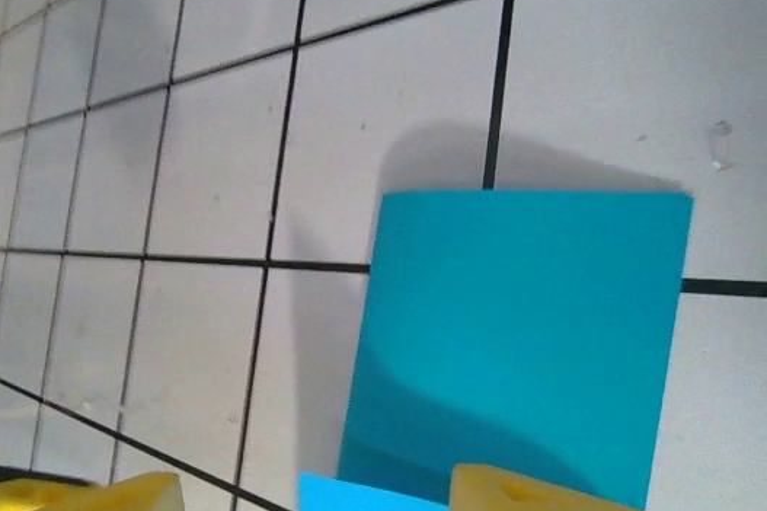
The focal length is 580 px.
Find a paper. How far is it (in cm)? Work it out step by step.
Pixel: (515, 332)
Endpoints: (364, 316), (666, 364)
Apparent size = sqrt((666 - 364)^2 + (364 - 316)^2) = 306 px
Real size ≈ 9.7 cm
Depth = focal length * real size / apparent size = 580 * 9.7 / 306 = 18.4 cm
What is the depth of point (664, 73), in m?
0.158
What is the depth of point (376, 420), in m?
0.206
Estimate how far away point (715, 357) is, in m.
0.142
